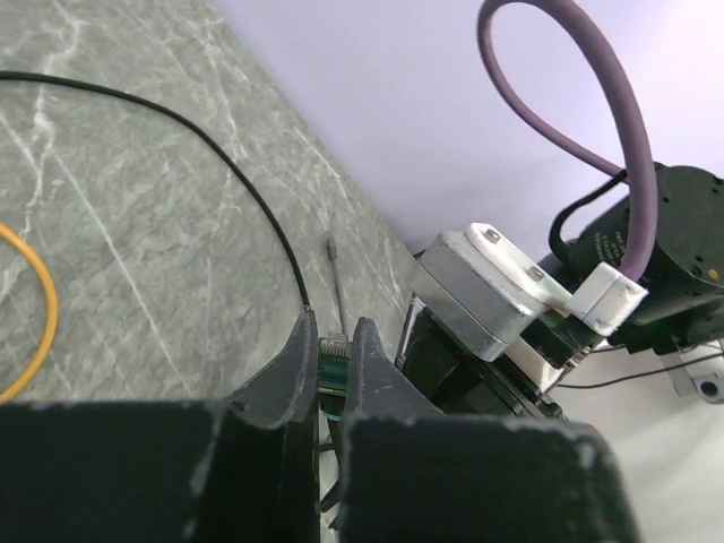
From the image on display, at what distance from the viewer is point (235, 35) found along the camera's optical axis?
633 millimetres

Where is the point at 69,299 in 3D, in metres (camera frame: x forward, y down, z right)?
(0.312, 0.018, -0.207)

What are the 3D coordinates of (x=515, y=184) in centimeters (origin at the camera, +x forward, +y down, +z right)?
(70.8, -14.3, 24.8)

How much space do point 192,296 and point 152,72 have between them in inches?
10.23

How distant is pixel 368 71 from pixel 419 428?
702 millimetres

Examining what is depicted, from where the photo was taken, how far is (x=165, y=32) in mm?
515

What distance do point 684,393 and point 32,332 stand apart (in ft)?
3.127

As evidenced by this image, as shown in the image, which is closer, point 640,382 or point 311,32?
point 311,32

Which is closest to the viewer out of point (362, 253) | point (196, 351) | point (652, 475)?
point (196, 351)

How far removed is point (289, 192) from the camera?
0.570 m

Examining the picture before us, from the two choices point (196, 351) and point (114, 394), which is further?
point (196, 351)

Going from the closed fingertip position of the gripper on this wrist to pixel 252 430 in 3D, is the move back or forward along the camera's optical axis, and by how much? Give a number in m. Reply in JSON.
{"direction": "back", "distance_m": 0.108}

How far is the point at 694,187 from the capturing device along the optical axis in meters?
0.187

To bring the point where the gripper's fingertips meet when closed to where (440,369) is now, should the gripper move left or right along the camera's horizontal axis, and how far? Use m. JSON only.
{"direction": "right", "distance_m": 0.040}

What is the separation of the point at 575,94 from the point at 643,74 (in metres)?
0.080

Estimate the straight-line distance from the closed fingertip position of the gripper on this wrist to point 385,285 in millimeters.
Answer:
507

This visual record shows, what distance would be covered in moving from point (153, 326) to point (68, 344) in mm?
63

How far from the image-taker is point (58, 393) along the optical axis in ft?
0.927

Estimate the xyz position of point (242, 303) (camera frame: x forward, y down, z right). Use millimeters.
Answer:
(432, 29, -115)

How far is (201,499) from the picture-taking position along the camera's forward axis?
33mm

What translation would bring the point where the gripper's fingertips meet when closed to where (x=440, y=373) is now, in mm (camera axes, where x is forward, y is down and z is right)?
(42, 25, 40)

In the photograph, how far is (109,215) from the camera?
362mm

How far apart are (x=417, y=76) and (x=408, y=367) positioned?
560 millimetres

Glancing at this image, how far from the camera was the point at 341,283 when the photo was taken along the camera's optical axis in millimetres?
573

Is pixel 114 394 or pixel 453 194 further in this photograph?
pixel 453 194

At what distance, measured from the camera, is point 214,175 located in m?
0.478

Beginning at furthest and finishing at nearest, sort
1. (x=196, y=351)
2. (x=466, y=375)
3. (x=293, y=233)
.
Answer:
(x=293, y=233), (x=196, y=351), (x=466, y=375)
